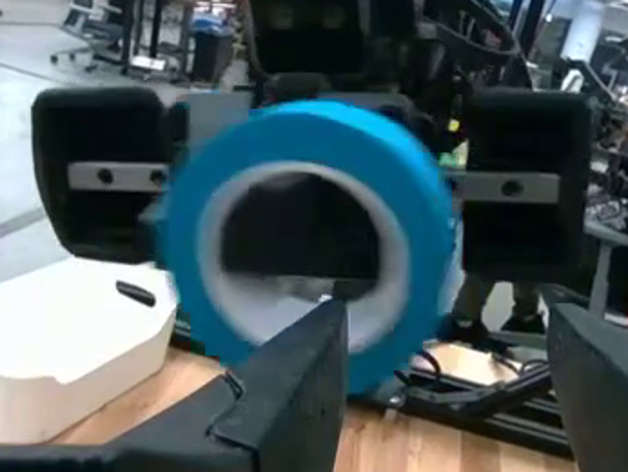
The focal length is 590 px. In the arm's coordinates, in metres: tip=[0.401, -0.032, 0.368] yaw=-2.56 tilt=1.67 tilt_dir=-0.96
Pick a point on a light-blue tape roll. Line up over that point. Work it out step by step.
Light-blue tape roll: at (318, 138)
Spot straight below the gripper: below the image
Offset right in the image ≈ -0.035 m
Offset up in the image ≈ 0.018 m
Image right, in the arm's axes = (cos(yaw), sin(yaw)) = (cos(-2.56), sin(-2.56)) = (-0.836, -0.549)
Image up, in the arm's axes = (-sin(yaw), cos(yaw)) = (0.549, -0.836)
Move = offset right * image right + offset up * image up = -0.035 * (-0.836, -0.549) + 0.018 * (0.549, -0.836) = (0.039, 0.004) m
Goal = tip + move = (0.401, -0.032) + (0.039, 0.004) = (0.440, -0.028) m
Length of the move = sqrt(0.039^2 + 0.004^2) = 0.039 m
Lined up before the move (within 0.02 m)? 0.039 >= 0.02, so no
